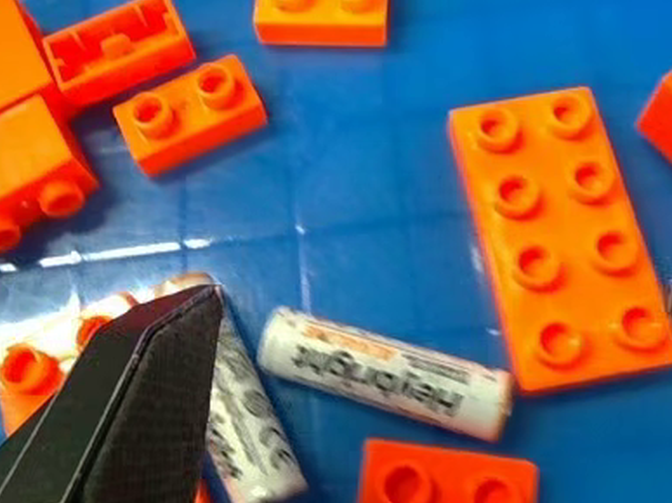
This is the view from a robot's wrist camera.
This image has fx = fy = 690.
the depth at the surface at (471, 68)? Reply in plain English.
The camera sees the surface at (471, 68) at a depth of 16.4 cm.
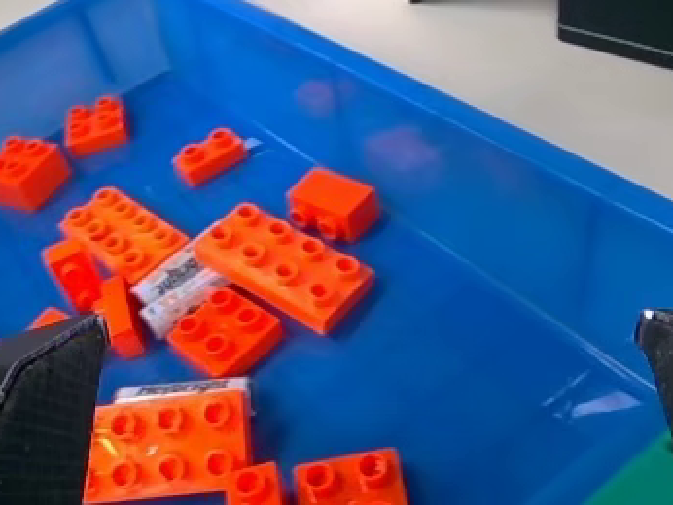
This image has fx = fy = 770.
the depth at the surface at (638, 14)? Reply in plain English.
The camera sees the surface at (638, 14) at a depth of 33.6 cm.
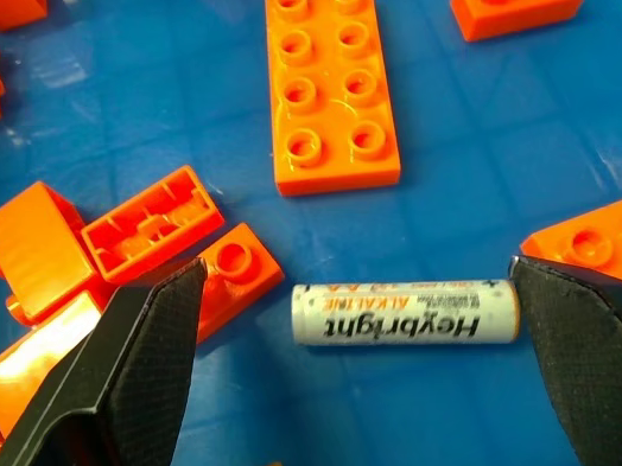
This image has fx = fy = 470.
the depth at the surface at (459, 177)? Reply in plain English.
The camera sees the surface at (459, 177) at a depth of 12.5 cm.
